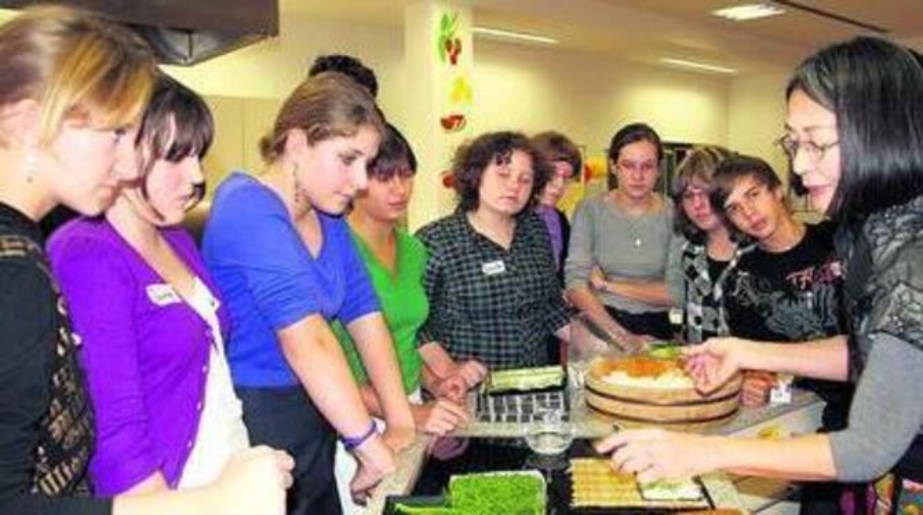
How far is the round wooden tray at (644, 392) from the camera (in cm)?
159.7
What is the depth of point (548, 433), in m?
1.410
